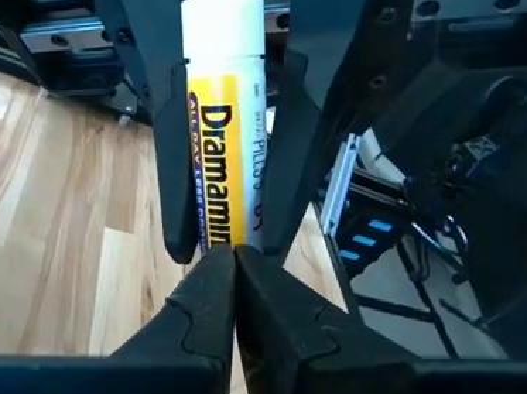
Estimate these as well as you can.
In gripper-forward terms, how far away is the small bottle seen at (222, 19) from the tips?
21 mm
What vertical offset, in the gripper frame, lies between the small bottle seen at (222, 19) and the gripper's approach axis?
up 56 mm
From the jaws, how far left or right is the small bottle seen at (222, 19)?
left 5 mm
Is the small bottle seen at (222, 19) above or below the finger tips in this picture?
above
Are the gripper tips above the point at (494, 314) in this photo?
yes
